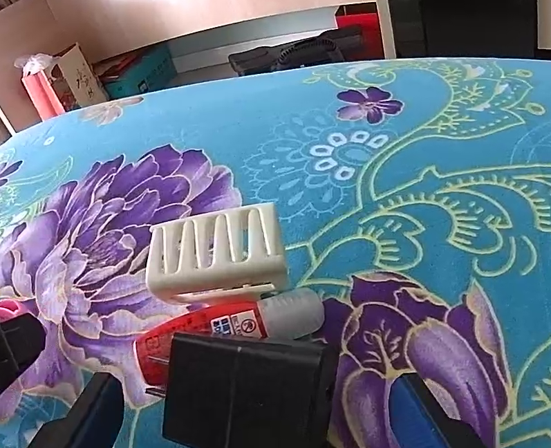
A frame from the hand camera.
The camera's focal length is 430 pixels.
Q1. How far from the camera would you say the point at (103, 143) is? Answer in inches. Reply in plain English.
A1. The point at (103, 143) appears at a camera distance of 13.6 in.

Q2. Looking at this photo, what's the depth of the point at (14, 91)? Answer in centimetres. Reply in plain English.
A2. The point at (14, 91) appears at a camera distance of 121.1 cm.

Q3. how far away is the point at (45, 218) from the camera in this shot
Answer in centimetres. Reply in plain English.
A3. In camera coordinates, the point at (45, 218) has a depth of 28.1 cm.

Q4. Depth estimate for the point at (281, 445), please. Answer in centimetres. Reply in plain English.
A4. The depth of the point at (281, 445) is 10.8 cm.

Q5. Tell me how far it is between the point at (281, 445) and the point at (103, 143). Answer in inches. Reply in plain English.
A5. In the real scene, the point at (281, 445) and the point at (103, 143) are separated by 12.3 in, point to point.

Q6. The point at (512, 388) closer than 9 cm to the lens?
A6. no

